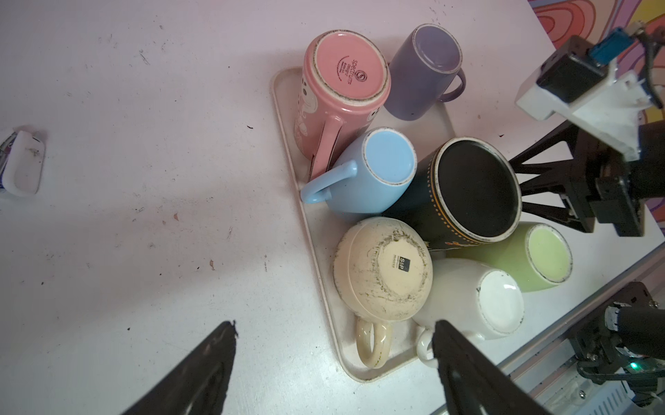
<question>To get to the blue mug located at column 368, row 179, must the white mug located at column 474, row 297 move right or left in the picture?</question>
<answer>Left</answer>
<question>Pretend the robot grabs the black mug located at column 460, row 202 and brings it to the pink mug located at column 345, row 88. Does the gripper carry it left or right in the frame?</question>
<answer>Left</answer>
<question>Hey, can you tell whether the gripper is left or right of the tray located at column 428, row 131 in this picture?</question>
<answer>Left</answer>
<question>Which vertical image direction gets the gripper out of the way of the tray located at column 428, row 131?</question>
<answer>Down</answer>
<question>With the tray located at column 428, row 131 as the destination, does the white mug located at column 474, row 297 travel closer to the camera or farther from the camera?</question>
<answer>Farther</answer>
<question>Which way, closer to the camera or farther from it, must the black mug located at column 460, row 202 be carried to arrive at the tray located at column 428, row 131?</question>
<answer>Farther</answer>
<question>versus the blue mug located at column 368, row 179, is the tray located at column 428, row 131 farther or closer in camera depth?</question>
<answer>Farther</answer>
